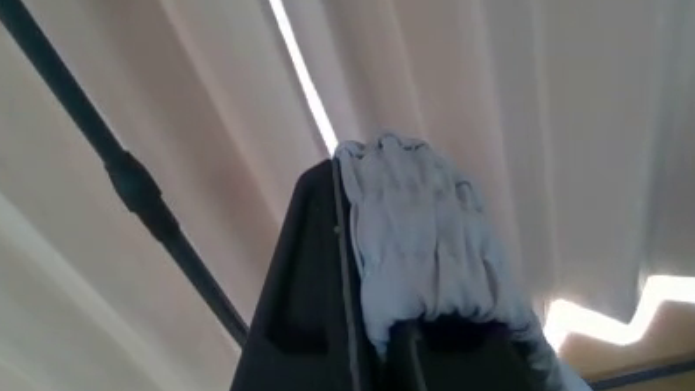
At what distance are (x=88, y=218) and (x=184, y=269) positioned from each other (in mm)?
258

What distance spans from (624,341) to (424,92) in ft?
2.263

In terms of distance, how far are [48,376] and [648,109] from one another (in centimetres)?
104.4

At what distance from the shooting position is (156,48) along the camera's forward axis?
2.061ft

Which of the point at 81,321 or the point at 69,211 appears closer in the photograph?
the point at 69,211

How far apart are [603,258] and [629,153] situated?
0.787 ft

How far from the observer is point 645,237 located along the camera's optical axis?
2.981 feet

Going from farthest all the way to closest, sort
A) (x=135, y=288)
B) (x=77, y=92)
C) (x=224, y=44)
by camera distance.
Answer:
(x=135, y=288), (x=224, y=44), (x=77, y=92)

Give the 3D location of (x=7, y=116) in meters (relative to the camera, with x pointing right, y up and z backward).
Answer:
(-0.385, 0.090, -0.626)

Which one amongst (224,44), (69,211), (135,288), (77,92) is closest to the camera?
(77,92)

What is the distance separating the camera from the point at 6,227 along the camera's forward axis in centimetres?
75.9

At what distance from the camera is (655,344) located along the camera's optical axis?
3.516 feet

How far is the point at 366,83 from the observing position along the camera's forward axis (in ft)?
2.223

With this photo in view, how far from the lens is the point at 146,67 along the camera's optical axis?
0.632 meters

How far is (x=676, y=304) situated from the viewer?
1107mm

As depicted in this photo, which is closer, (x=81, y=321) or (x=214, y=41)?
(x=214, y=41)

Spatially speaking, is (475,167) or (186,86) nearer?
(186,86)

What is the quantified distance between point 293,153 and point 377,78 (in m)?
0.141

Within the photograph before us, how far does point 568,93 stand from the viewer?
73.9cm

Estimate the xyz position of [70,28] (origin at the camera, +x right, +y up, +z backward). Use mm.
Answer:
(-278, 167, -560)

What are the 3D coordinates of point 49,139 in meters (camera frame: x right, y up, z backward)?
(-0.356, 0.067, -0.664)

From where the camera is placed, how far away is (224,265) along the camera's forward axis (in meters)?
0.857

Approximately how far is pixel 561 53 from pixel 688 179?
357 mm
